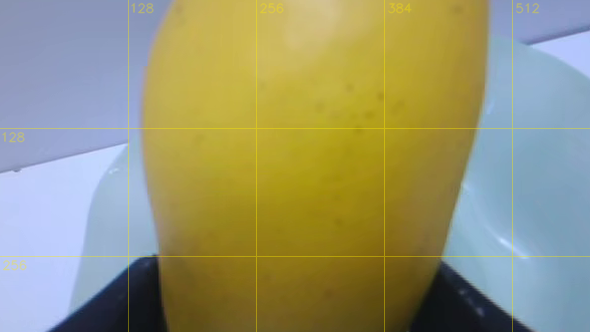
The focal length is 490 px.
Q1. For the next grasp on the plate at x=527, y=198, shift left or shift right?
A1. Right.

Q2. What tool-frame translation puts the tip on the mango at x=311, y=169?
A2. Right by 0.3 centimetres, up by 5.0 centimetres and back by 3.4 centimetres.

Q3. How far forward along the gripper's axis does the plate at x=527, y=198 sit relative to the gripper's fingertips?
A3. 8.9 centimetres.

